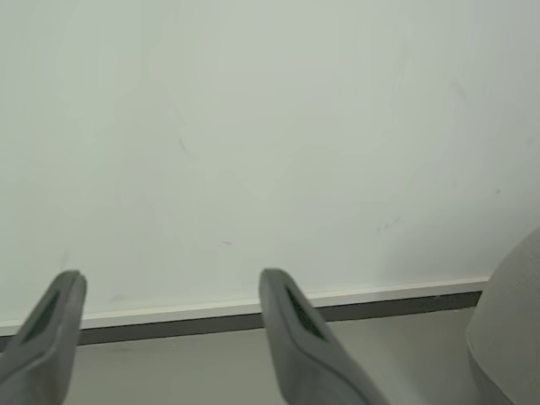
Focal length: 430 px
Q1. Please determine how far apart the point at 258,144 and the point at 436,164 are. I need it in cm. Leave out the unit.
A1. 32

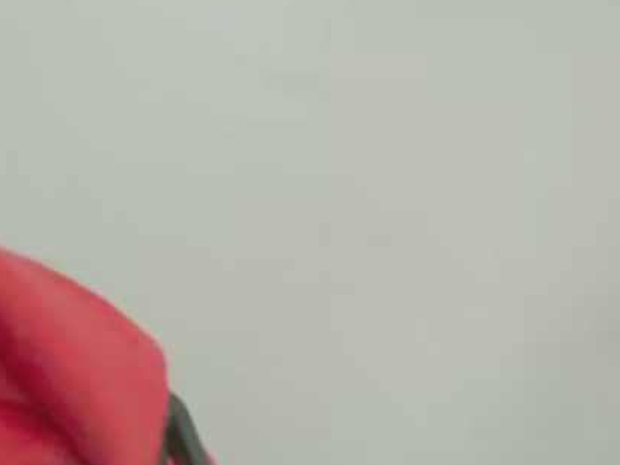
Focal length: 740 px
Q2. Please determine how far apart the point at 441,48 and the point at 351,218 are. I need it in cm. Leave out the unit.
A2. 16

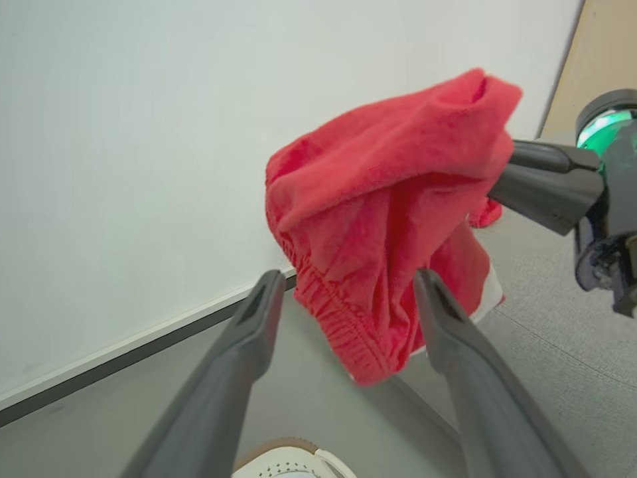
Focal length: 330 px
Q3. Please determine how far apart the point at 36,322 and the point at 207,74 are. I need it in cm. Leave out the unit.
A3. 53

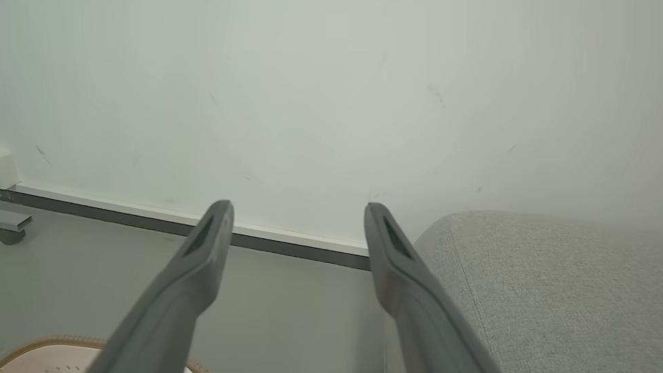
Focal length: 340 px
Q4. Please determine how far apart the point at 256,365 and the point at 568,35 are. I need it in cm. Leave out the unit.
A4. 77

